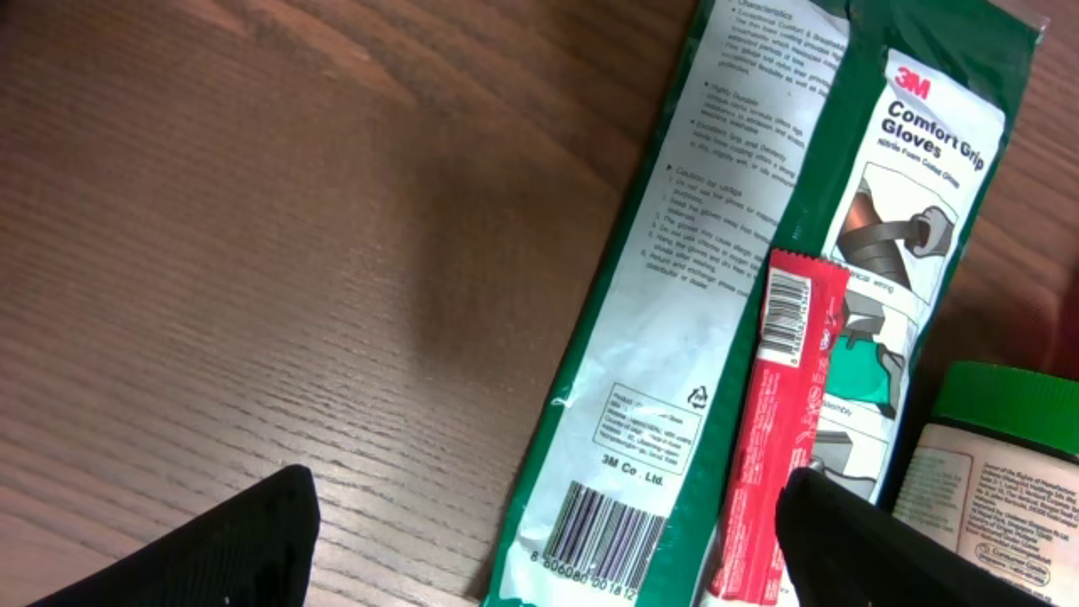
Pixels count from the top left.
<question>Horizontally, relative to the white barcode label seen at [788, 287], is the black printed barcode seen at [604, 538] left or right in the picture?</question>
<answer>Left</answer>
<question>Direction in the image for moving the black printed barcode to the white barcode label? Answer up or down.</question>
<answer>Up</answer>
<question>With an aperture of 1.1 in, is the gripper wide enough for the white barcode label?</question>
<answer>Yes</answer>
